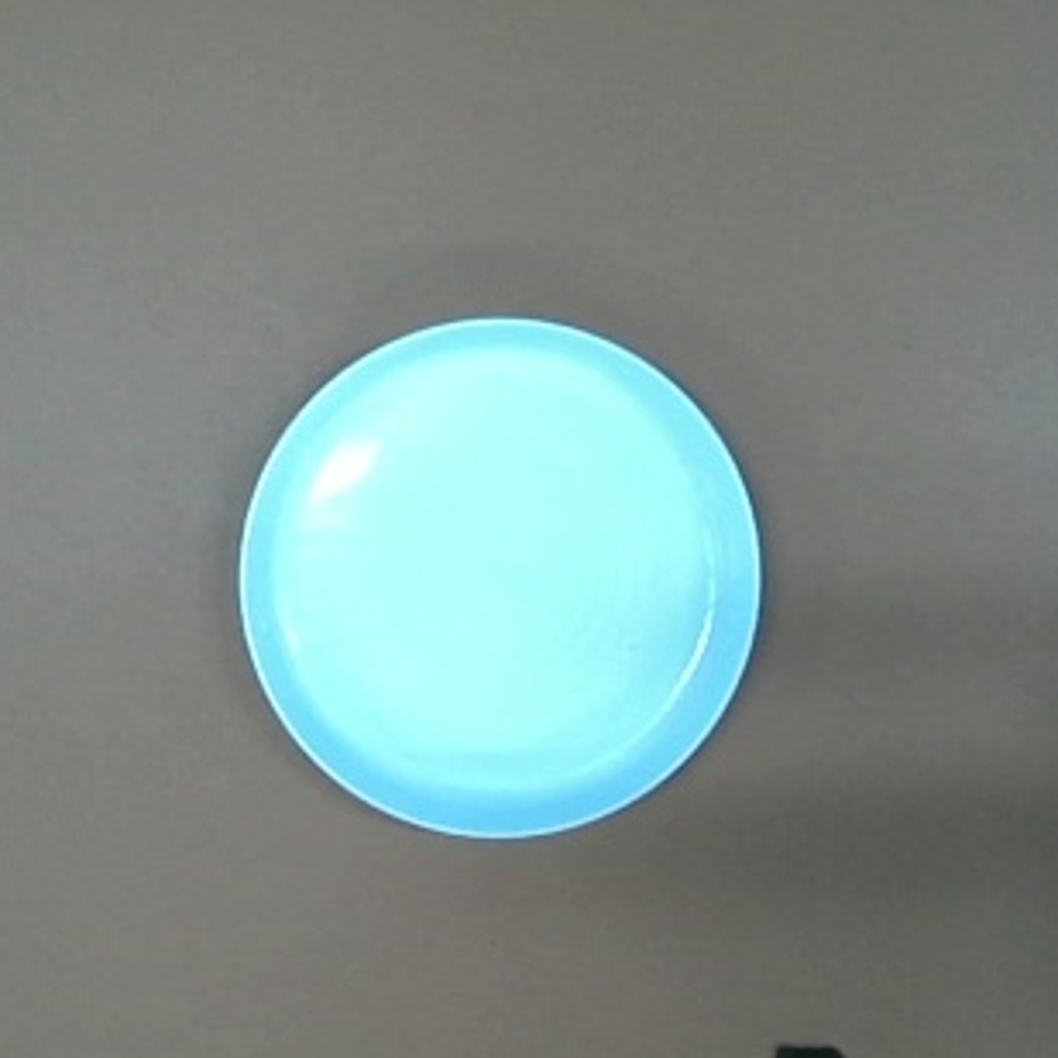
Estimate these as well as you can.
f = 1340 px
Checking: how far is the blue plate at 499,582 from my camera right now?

48.9 centimetres.

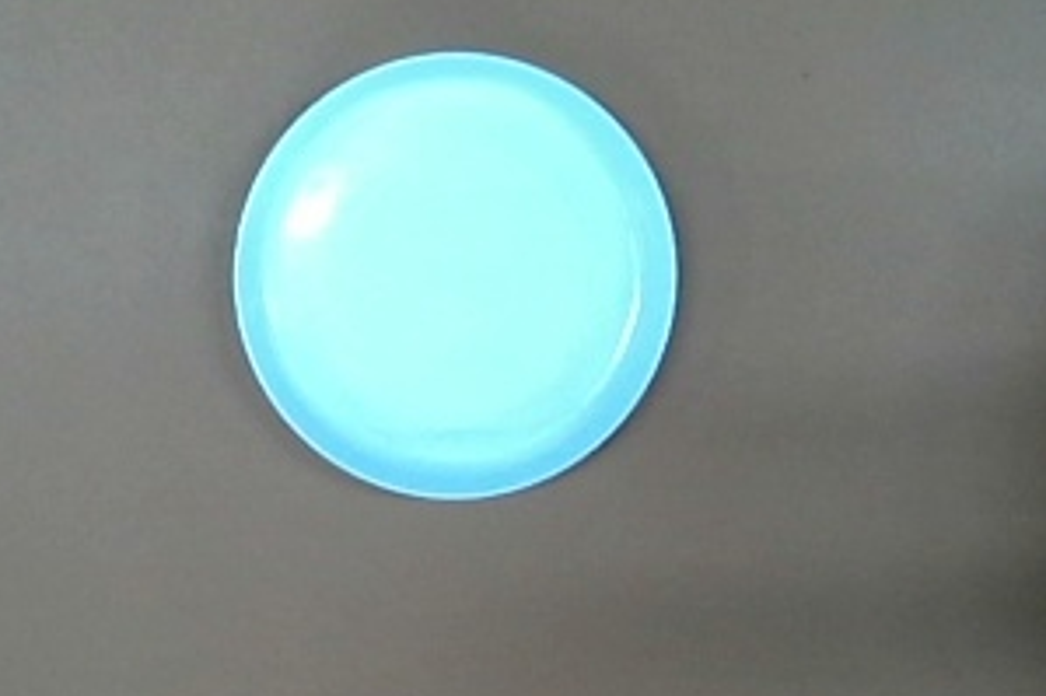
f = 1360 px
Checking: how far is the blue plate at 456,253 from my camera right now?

58.0 centimetres.

